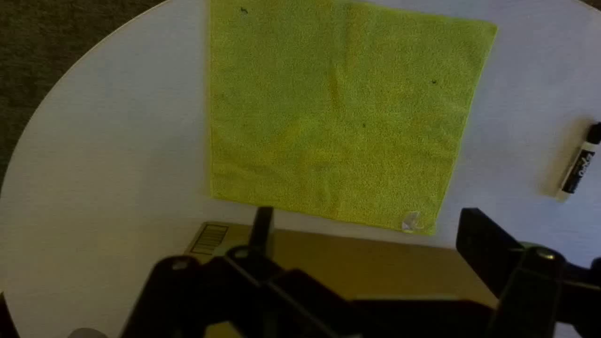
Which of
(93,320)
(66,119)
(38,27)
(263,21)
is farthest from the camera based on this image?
(38,27)

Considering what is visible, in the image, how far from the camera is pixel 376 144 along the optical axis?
1.661ft

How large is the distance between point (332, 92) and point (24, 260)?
2.198 ft

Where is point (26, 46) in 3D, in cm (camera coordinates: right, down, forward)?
(-98.8, -44.7, 124.1)

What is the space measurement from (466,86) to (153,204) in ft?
1.70

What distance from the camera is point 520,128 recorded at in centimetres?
47.8

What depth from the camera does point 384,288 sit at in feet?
1.52

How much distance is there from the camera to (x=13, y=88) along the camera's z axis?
4.314 ft

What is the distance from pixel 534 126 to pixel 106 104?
0.62 meters

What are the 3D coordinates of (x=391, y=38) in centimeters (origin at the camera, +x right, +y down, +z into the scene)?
(11.6, -17.0, 44.4)

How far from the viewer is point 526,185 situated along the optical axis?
1.683 ft

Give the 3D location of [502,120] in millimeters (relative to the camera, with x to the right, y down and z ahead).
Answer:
(276, -70, 475)

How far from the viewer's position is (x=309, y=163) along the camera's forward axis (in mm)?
529

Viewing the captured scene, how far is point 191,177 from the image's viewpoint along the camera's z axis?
0.56m

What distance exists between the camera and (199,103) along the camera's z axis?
0.50 meters

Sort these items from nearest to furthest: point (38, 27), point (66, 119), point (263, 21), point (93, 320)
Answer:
point (263, 21), point (66, 119), point (93, 320), point (38, 27)

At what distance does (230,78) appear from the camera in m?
0.48

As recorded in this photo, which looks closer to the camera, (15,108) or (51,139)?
(51,139)

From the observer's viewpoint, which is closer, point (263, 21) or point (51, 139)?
point (263, 21)

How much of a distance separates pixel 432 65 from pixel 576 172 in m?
0.27

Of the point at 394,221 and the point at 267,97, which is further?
the point at 394,221

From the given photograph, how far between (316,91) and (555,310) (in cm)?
42.5

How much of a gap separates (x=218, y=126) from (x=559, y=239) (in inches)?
22.12
